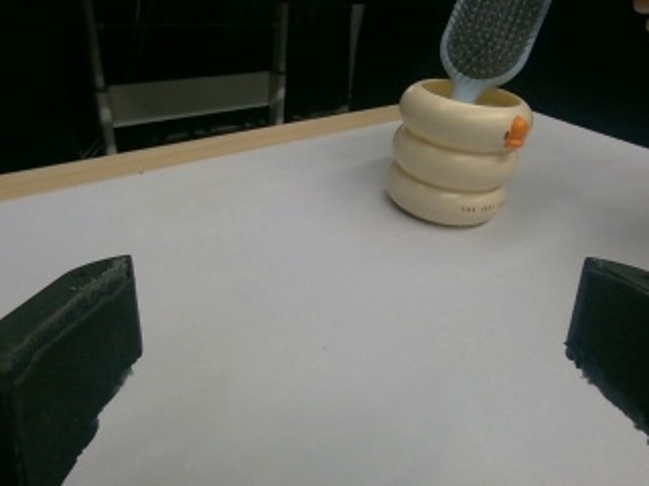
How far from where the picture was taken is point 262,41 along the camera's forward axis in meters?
1.809

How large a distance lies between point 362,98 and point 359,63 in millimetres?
136

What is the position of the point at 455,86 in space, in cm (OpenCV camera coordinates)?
(10.8, -13.0, 36.5)

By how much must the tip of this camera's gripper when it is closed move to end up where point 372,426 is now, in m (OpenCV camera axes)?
(0.014, 0.079, 0.091)

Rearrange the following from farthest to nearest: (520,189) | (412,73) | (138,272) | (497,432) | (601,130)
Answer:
1. (412,73)
2. (601,130)
3. (520,189)
4. (138,272)
5. (497,432)

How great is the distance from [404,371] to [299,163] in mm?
264

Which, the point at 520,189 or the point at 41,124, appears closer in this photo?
the point at 520,189

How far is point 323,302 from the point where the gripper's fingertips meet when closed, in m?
0.161

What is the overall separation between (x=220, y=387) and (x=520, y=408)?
5.89 inches

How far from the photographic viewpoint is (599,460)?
204mm

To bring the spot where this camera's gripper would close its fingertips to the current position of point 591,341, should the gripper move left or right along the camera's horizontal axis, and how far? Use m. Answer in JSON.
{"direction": "right", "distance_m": 0.044}

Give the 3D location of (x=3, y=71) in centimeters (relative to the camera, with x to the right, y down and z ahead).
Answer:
(-86.6, -46.3, 114.8)

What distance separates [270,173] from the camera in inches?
16.38

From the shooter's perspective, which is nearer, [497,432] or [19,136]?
[497,432]

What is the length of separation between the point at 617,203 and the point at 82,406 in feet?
1.660

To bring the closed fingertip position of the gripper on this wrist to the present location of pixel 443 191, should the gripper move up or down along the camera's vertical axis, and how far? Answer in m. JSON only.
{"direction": "up", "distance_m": 0.047}

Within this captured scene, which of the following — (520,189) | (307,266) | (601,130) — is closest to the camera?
(307,266)

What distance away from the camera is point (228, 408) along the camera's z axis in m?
0.202

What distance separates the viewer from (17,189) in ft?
1.236

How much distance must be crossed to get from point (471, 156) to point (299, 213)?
0.139 metres

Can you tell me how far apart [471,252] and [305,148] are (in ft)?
0.714

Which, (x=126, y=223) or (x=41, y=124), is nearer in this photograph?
(x=126, y=223)

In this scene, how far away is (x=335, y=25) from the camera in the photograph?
2.024 m

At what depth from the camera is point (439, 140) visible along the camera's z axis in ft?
1.069

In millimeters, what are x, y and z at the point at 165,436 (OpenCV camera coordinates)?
(-68, 83, 186)

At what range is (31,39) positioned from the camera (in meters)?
1.111

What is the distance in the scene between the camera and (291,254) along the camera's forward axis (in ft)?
1.020
